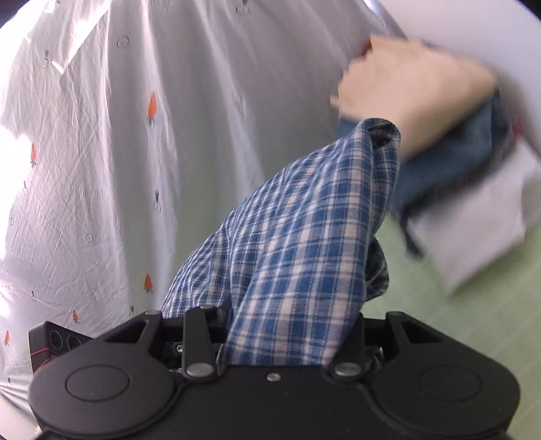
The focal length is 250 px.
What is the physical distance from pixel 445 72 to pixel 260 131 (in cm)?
34.0

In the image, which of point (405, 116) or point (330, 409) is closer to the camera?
point (330, 409)

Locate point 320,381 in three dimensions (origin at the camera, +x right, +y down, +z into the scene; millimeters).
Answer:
(11, 35, 53)

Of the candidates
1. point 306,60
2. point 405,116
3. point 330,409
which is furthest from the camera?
point 306,60

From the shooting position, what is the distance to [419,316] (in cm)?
27.7

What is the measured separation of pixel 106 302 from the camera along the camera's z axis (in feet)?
2.176

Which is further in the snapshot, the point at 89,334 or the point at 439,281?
the point at 89,334

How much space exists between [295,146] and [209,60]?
0.240m

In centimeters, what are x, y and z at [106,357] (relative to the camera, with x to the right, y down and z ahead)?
(-4.6, 3.3, 5.2)

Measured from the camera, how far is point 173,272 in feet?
2.006

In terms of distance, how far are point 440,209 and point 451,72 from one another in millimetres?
165

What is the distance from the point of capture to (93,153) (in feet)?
1.463

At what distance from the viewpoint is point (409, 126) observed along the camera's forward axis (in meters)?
0.210

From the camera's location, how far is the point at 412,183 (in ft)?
0.790

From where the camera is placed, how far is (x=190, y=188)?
503mm

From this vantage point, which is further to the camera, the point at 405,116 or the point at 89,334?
the point at 89,334

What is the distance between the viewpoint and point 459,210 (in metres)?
0.239

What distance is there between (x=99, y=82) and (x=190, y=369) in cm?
59.5

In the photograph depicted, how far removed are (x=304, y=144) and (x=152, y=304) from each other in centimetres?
60.5

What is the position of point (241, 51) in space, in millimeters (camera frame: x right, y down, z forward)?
(-61, -330, 358)

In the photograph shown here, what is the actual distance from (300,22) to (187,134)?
30.8 cm

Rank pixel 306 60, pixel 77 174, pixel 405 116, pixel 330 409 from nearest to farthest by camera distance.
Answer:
pixel 330 409, pixel 405 116, pixel 306 60, pixel 77 174

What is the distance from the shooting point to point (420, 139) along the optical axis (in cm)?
21.6
